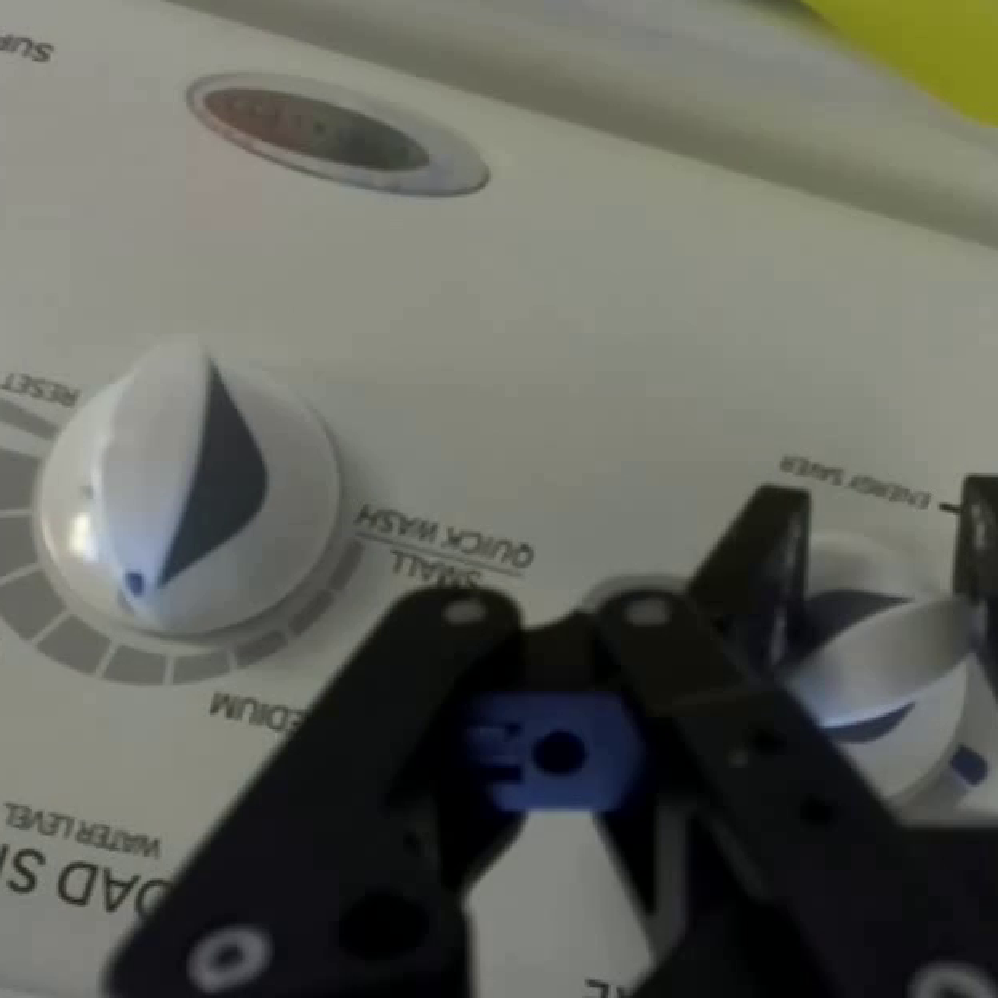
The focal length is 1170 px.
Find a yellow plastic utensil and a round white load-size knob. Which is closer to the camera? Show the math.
Yellow plastic utensil: at (920, 3), depth ≈ 20.4 cm
Round white load-size knob: at (194, 464), depth ≈ 14.3 cm
Depths: 14.3 < 20.4
Closer to the camera: round white load-size knob
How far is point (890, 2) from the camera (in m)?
0.205
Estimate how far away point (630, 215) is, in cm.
19.6
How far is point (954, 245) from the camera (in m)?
0.207
